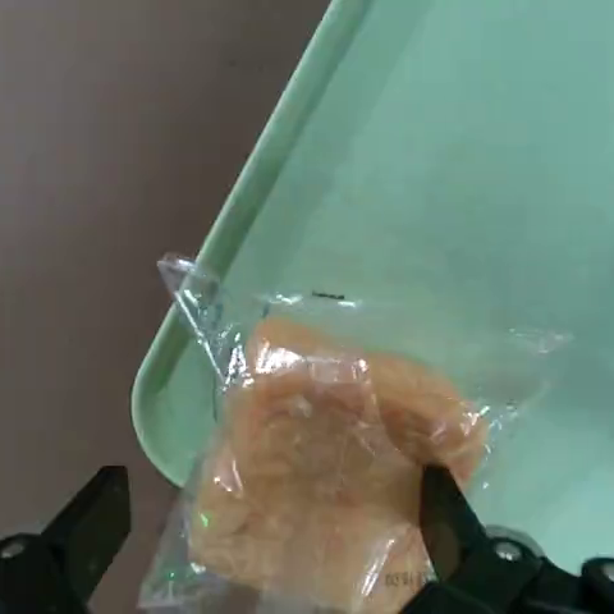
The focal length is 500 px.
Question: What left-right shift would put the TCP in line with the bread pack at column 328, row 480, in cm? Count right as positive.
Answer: 1.5

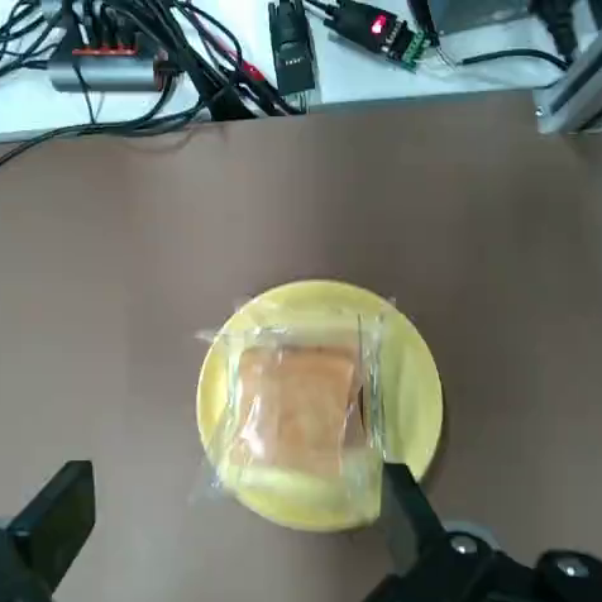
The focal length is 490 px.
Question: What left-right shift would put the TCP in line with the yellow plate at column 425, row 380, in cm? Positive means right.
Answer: 12.6

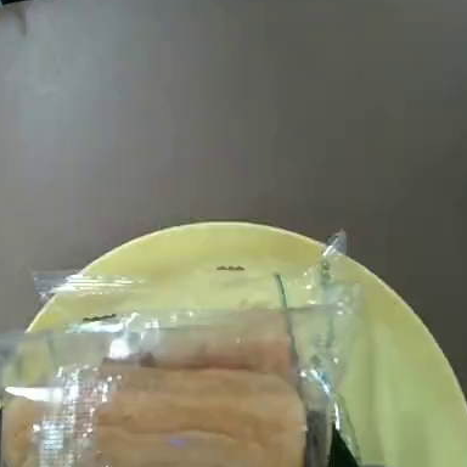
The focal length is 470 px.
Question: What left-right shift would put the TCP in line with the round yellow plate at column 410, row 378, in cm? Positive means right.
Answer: 9.2

